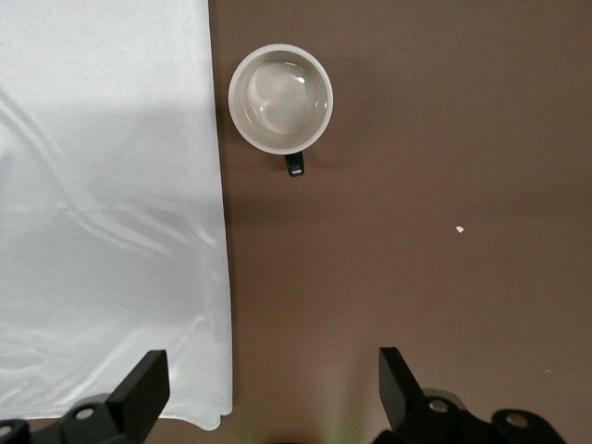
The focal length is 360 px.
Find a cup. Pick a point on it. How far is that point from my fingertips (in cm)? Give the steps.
Where the fingertips would meet: at (274, 353), depth: about 16.4 cm
Cup: at (280, 92), depth: about 39.7 cm
Ahead = object depth - fingertip depth = 39.7 - 16.4 = 23.3 cm
Right of the fingertips: about -0.9 cm
Down from the fingertips: about -20.6 cm
Straight-line distance = sqrt(ahead^2 + right^2 + down^2) = sqrt(23.3^2 + (-0.9)^2 + (-20.6)^2) = 31.1 cm
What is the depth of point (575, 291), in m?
0.487
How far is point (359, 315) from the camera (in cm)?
51.0
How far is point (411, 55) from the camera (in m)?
0.381
